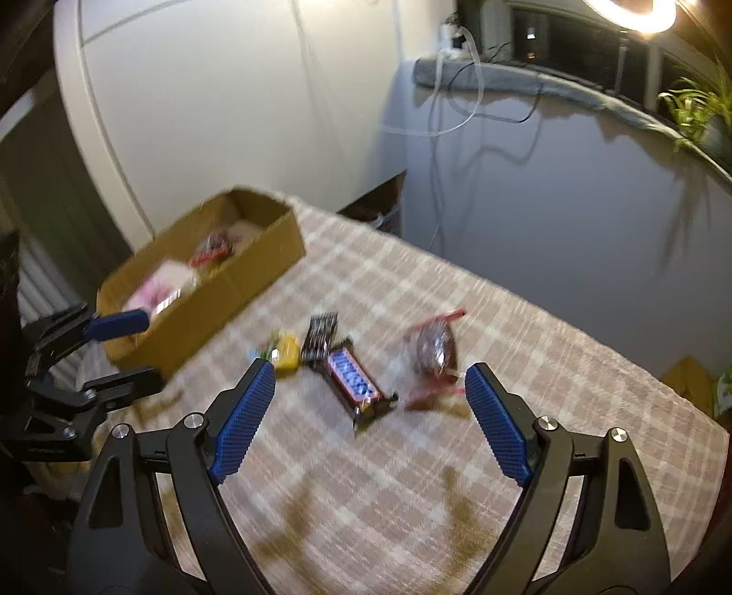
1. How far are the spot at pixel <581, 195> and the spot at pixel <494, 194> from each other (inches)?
Approx. 8.5 in.
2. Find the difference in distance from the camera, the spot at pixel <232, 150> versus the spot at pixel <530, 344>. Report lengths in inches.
Approx. 6.0 in.
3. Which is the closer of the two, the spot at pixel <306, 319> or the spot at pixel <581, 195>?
The spot at pixel <306, 319>.
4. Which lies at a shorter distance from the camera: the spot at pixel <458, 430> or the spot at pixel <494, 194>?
The spot at pixel <458, 430>.
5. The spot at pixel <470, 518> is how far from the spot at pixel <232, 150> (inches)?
Approx. 20.9 in.
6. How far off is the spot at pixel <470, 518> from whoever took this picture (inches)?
Approx. 5.3 in.
